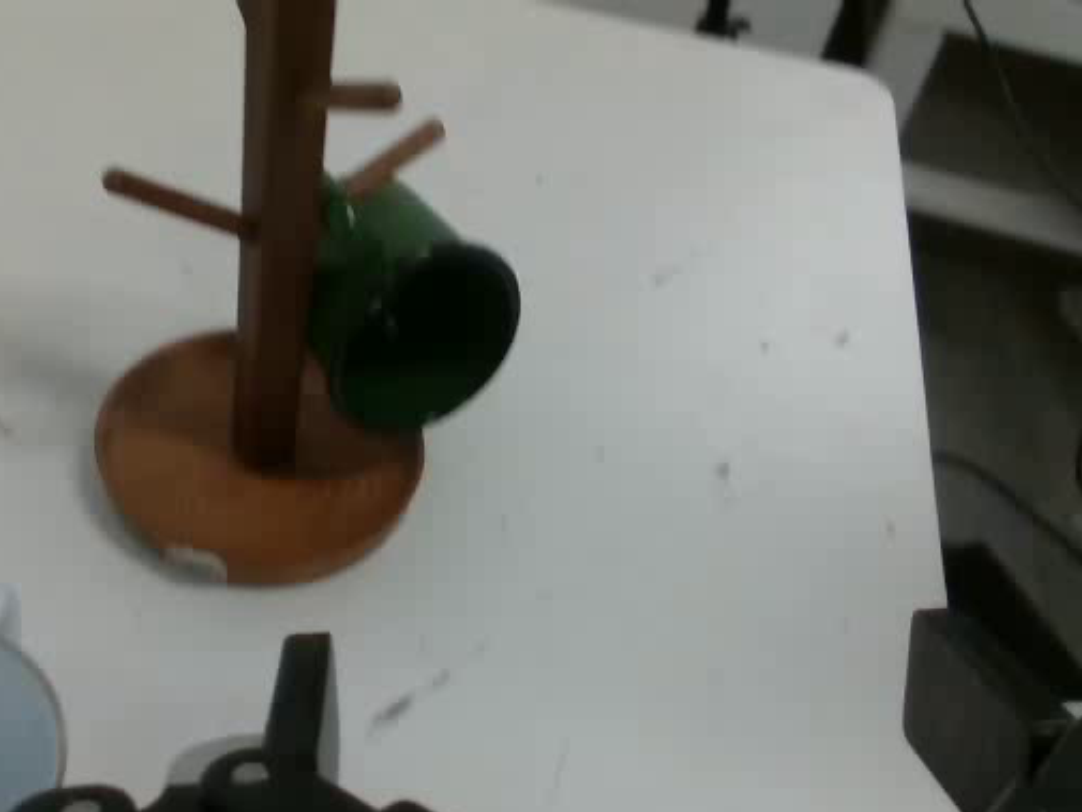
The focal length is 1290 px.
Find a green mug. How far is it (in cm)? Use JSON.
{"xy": [414, 311], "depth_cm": 56.8}
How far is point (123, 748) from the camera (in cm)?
50.1
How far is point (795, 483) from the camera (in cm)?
63.7
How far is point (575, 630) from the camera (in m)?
0.563
